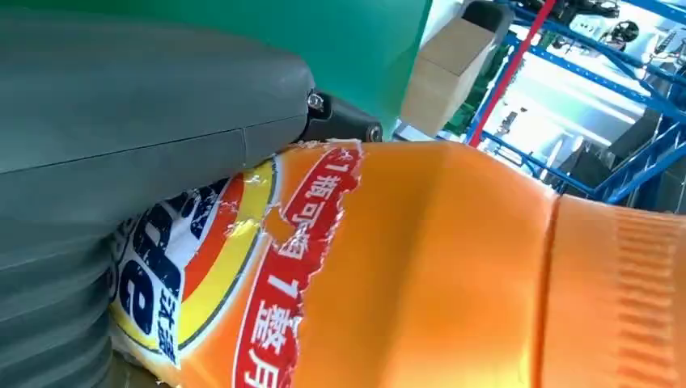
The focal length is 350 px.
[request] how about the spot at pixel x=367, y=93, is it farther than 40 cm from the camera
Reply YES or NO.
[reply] YES
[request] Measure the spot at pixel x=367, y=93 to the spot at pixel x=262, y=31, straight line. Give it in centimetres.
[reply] 36.9 cm
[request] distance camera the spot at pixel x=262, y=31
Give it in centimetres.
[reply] 34.9 cm
